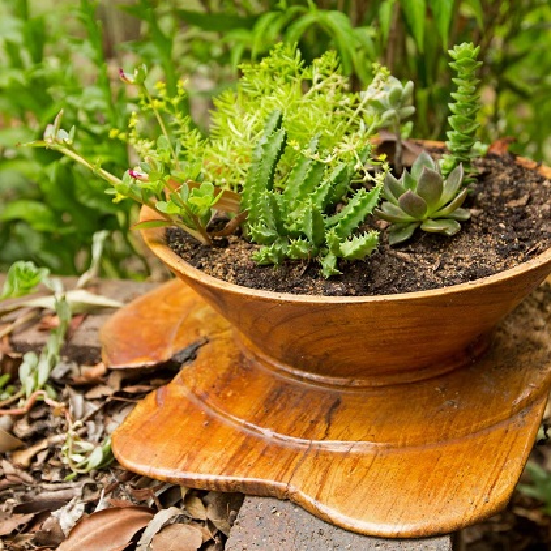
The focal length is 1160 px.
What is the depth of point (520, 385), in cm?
66.2
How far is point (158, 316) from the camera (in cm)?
76.5
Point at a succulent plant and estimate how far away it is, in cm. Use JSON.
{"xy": [304, 205], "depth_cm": 64.6}
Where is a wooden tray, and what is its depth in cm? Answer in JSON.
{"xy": [329, 425], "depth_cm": 64.0}
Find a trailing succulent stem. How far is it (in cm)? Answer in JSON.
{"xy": [158, 171], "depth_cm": 65.0}
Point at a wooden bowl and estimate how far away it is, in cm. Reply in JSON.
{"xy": [376, 319], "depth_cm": 59.3}
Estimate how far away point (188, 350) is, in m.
0.717
